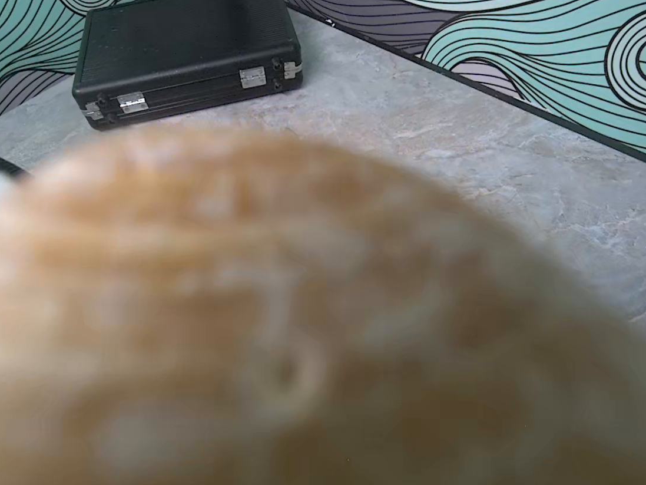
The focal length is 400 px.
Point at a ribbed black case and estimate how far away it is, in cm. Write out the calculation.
Pixel: (177, 53)
Opposite edges: (75, 74), (294, 30)
Size in pixels = sqrt((294 - 75)^2 + (74 - 30)^2) = 223 px
True size ≈ 30.1 cm
Depth = focal length * true size / size in pixels = 400 * 30.1 / 223 = 54.0 cm
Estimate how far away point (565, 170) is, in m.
0.456
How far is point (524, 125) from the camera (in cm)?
50.1
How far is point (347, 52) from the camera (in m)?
0.619
